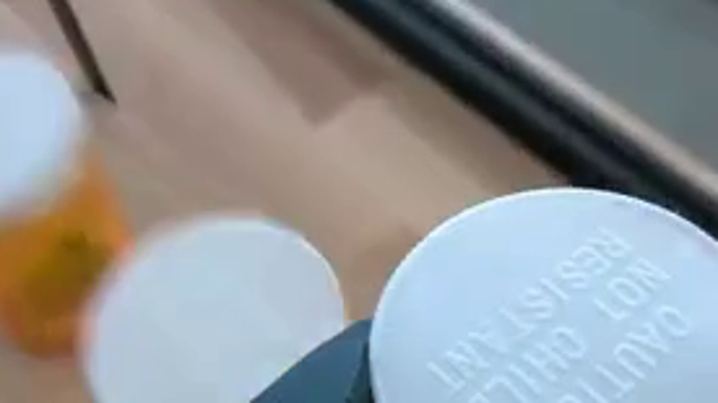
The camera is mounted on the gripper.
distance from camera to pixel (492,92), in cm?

32.1

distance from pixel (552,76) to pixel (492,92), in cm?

2.5

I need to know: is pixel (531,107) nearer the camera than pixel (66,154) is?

no

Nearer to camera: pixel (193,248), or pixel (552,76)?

pixel (193,248)

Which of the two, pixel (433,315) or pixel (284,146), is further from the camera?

pixel (284,146)

